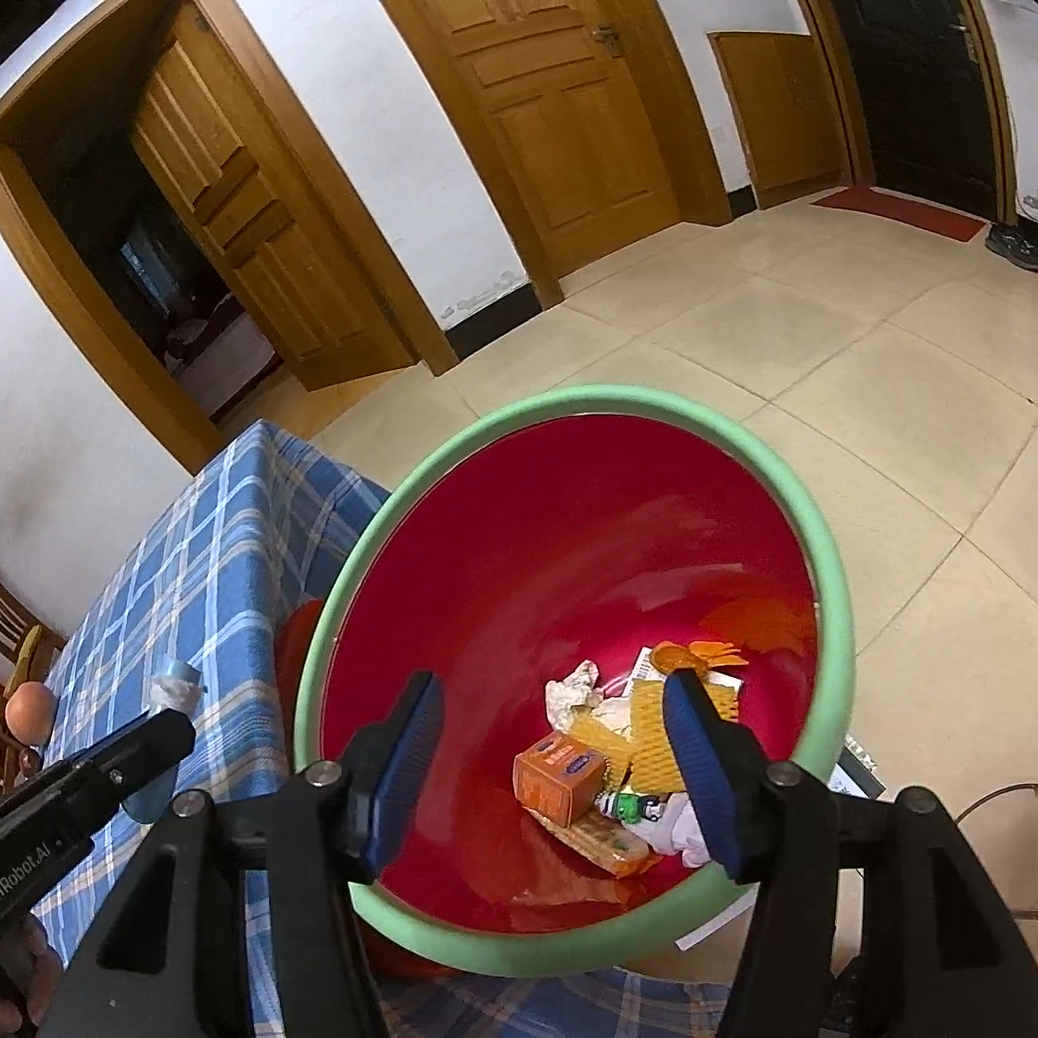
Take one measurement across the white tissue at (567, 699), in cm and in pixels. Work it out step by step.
Actual size ≈ 4.4 cm
Opposite edges: (546, 713), (594, 684)
Apparent size = √((594 - 546)² + (713 - 684)²) = 56 px
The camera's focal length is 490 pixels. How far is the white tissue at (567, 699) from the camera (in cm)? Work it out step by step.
Depth = focal length × actual size / apparent size = 490 × 4.4 / 56 = 38.5 cm
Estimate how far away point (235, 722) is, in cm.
18.0
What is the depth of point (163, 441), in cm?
121.5
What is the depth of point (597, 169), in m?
1.50
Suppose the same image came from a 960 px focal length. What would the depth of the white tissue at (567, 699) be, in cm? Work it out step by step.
Depth = focal length × actual size / apparent size = 960 × 4.4 / 56 = 75.4 cm
